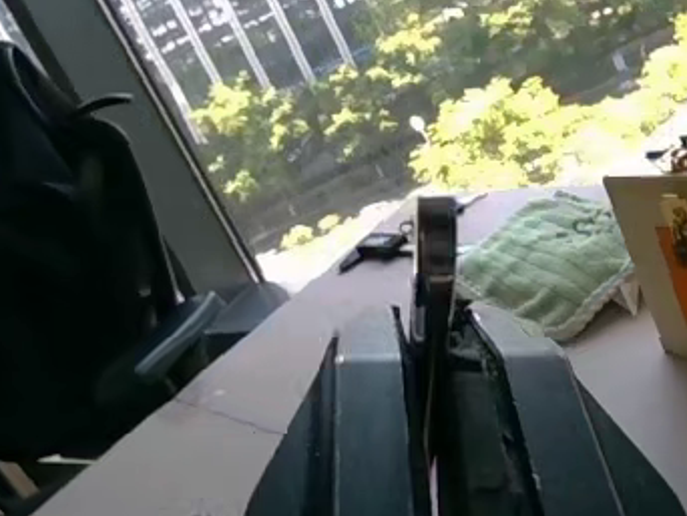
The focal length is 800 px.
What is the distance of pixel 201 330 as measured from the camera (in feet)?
3.324

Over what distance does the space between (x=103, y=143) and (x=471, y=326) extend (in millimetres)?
1027

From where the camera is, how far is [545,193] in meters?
0.694

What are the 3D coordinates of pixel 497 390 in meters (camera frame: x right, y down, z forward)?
(0.015, 0.013, 0.077)

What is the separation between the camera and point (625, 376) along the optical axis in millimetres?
488

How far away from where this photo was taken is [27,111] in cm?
102.0

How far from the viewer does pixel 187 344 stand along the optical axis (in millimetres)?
976

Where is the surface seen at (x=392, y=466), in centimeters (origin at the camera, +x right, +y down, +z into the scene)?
(0.4, 1.7, 6.6)

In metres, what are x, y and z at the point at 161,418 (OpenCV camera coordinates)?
(-0.167, 0.149, 0.735)

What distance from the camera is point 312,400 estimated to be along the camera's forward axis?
7.6cm

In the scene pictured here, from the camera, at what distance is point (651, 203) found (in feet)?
1.376

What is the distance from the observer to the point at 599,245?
0.546 meters

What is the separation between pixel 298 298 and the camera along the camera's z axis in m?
0.814
